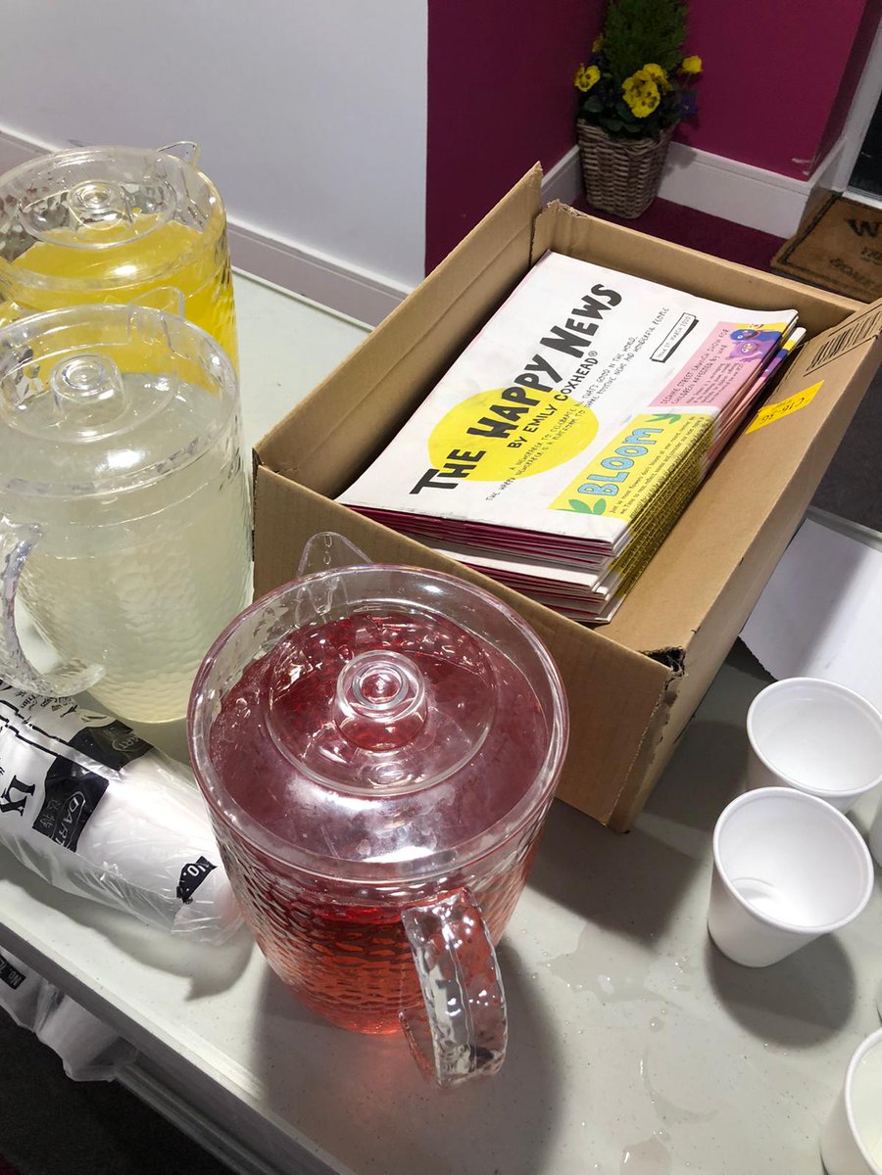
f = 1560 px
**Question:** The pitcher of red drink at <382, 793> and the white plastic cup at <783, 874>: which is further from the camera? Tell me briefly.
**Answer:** The white plastic cup.

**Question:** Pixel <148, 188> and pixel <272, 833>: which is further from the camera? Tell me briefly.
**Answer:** Pixel <148, 188>.

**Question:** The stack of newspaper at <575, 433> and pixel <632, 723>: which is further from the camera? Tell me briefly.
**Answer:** The stack of newspaper at <575, 433>.

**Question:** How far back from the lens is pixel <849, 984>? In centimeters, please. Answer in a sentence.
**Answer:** Its depth is about 78 cm.

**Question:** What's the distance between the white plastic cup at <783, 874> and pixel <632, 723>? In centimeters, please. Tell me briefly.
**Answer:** Straight line: 13 cm.

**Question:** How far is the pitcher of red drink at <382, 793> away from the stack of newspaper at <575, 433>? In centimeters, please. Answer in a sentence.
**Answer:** My estimate is 29 cm.

